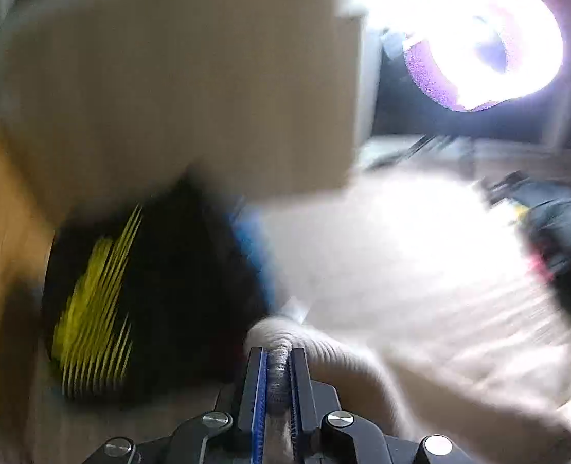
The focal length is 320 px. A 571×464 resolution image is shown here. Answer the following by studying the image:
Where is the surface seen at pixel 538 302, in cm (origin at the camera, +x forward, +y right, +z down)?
(37.0, 39.8, 9.4)

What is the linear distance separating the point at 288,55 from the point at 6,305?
21.07 inches

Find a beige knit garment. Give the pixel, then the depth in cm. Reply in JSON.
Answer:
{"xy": [464, 337], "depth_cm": 33.8}

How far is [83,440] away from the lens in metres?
0.238

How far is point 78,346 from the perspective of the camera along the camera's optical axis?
219mm

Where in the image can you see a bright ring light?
(495,43)

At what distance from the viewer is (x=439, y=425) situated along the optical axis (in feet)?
0.795

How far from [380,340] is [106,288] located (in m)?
0.302

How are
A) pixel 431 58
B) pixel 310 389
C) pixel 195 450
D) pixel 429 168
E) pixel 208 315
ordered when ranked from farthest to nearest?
pixel 429 168
pixel 431 58
pixel 208 315
pixel 310 389
pixel 195 450

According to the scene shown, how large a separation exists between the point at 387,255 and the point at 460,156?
47.7 cm

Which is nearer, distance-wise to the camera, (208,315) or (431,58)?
(208,315)

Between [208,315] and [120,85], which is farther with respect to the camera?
[120,85]

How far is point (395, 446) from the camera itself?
0.062 meters

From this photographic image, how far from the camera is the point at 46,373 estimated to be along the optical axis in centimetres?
29.9

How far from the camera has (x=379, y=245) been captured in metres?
0.464

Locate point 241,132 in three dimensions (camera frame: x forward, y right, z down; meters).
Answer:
(0.465, -0.066, -0.153)

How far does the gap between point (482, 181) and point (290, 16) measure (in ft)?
1.787

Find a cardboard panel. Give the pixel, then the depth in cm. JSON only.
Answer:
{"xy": [191, 79], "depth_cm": 40.7}

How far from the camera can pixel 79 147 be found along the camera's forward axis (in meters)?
0.404

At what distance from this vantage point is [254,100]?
0.444 m
